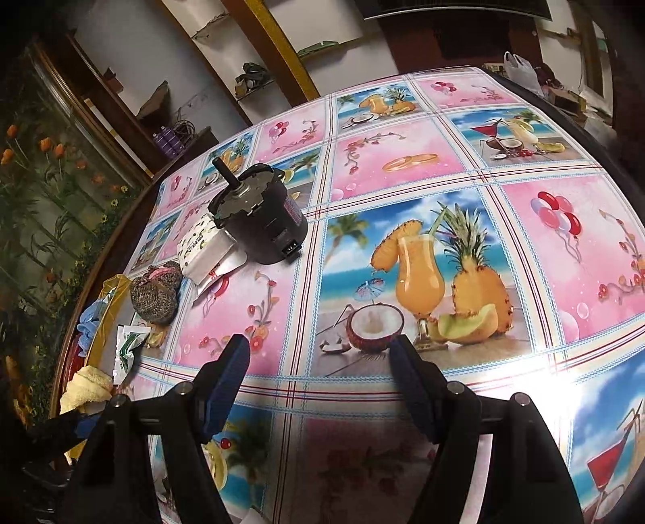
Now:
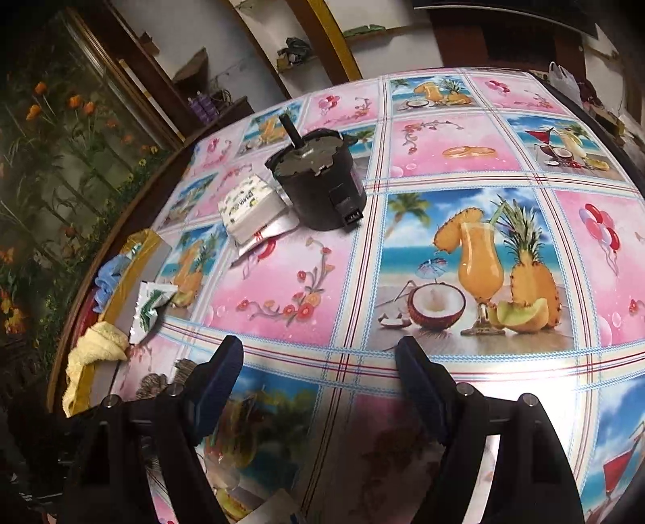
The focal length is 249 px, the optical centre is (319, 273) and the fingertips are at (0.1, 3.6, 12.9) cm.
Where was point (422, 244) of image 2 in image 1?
[359, 267]
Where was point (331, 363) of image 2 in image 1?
[281, 391]
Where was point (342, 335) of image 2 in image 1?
[288, 364]
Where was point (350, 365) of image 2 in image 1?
[297, 391]
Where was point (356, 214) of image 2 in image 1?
[293, 245]
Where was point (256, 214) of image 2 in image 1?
[207, 255]
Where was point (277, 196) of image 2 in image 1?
[225, 235]
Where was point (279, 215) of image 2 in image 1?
[229, 253]
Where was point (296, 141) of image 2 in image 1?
[232, 182]
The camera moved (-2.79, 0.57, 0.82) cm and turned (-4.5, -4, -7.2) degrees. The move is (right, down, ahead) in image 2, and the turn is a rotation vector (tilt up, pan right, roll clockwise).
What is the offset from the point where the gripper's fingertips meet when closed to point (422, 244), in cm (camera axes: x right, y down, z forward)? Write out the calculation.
Same point in image 1: (359, 267)
Lens distortion: too large to triangulate
Estimated depth ≈ 15.1 cm
Right of the camera ≈ 6.7 cm
Down from the camera ≈ -1.8 cm
Offset = (right, down, depth) - fingertips = (6.7, -1.8, 15.1) - (0.1, 3.6, 12.9) = (6.6, -5.4, 2.2) cm
Is that point where the fingertips would close? no
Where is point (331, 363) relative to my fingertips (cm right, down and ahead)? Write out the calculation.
Same point in image 1: (281, 391)
Lens distortion: too large to triangulate
Estimated depth ≈ 13.3 cm
Right of the camera ≈ 0.7 cm
Down from the camera ≈ 5.1 cm
Offset = (right, down, depth) - fingertips = (0.7, 5.1, 13.3) - (0.1, 3.6, 12.9) = (0.6, 1.5, 0.4) cm
Is that point where the fingertips would close? maybe
